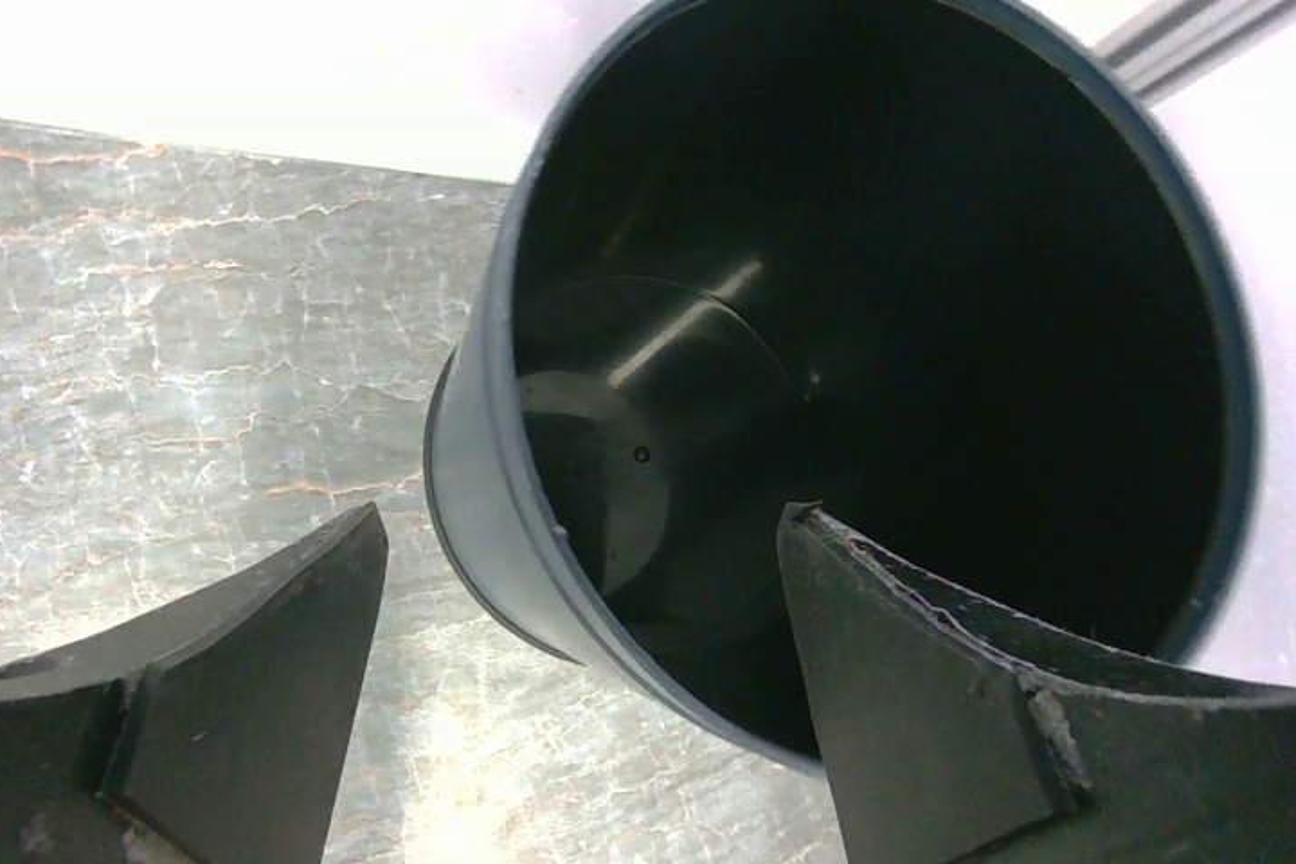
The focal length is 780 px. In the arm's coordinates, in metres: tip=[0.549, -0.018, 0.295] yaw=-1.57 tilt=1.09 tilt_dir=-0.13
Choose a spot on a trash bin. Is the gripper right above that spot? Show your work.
Trash bin: pixel (859, 297)
Spot straight below the gripper: (564, 526)
Offset right in the picture ≈ 0.159 m
Offset up in the picture ≈ 0.111 m
Picture right, in the arm's axes = (cos(yaw), sin(yaw)) = (cos(-1.57), sin(-1.57)) = (0.001, -1.000)
Picture up, in the arm's axes = (-sin(yaw), cos(yaw)) = (1.000, 0.001)
Move = offset right × picture right + offset up × picture up = 0.159 × (0.001, -1.000) + 0.111 × (1.000, 0.001) = (0.111, -0.159) m
New position = tip + move = (0.549, -0.018) + (0.111, -0.159) = (0.660, -0.177) m
Distance to move = √(0.111² + (-0.159)²) = 0.194 m
Lined up (within 0.02 m)? 0.194 ≥ 0.02, so no
